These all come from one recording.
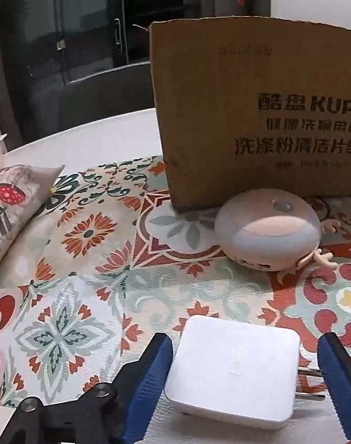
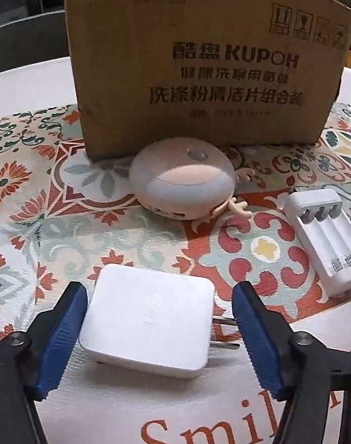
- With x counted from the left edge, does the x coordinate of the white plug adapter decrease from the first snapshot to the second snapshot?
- Yes.
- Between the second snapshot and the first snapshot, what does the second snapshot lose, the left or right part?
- Left.
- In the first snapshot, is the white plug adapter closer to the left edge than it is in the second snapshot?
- No.
